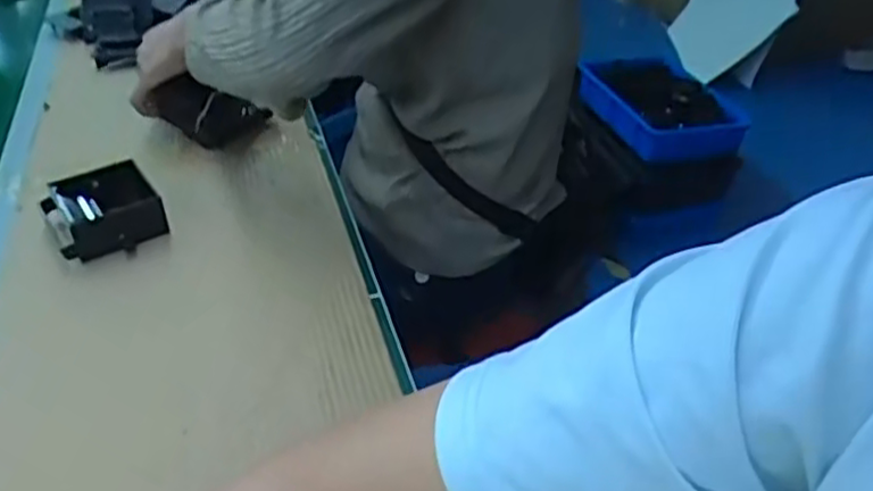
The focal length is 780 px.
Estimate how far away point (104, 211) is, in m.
0.688
